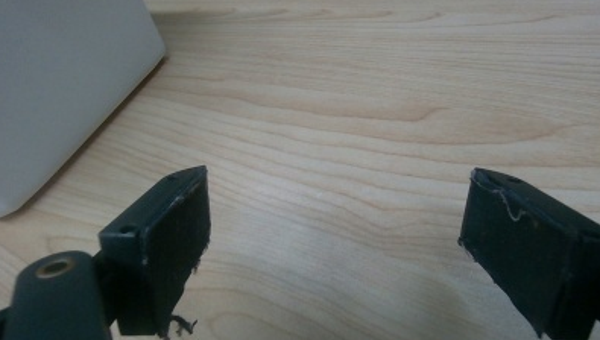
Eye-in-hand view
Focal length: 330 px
Q1. What is the distance between the camera and point (492, 216) (mm)? Return JSON.
A1. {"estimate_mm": 82}

Q2. How far is point (184, 190) from where the picture was taken (mm)? Return JSON.
A2. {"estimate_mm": 85}

Q3. does point (122, 141) sit closer to the lens than point (132, 229) does
Return JSON.
A3. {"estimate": false}

Q4. quick q: point (388, 50) under 300 millimetres from the cam? Return JSON.
A4. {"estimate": true}

Q5. Guess how far point (132, 100) is from the lens. Measure in mm. Return JSON.
A5. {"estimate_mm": 221}

